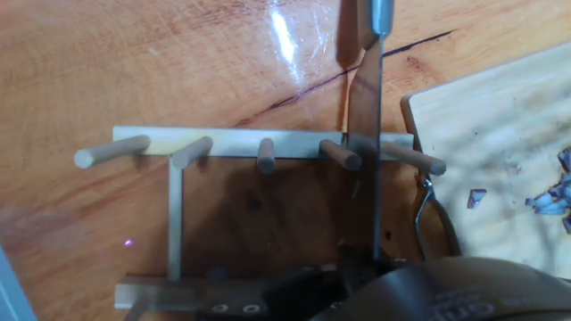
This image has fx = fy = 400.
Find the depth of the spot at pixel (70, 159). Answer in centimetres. 30.0
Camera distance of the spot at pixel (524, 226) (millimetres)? 307
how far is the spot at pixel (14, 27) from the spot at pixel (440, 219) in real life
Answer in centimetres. 34.4
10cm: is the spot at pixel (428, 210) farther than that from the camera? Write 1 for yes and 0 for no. 1
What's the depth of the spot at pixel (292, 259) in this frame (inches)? 12.7
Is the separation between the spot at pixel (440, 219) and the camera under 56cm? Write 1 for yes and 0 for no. 1
